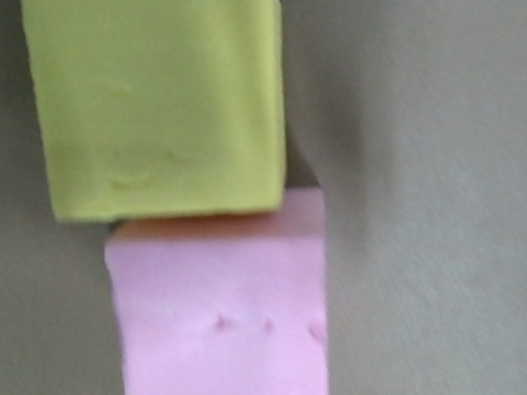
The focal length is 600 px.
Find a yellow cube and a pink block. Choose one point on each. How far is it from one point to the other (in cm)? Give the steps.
Yellow cube: at (159, 83), depth ≈ 15.4 cm
Pink block: at (218, 294), depth ≈ 16.9 cm
Gap across the image ≈ 5.7 cm
Depth gap = 16.9 - 15.4 = 1.5 cm
Straight-line distance = sqrt(gap across the image^2 + depth gap^2) = sqrt(5.7^2 + 1.5^2) = 5.9 cm
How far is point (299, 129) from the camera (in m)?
0.218
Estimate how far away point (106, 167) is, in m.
0.158
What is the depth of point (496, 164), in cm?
22.7
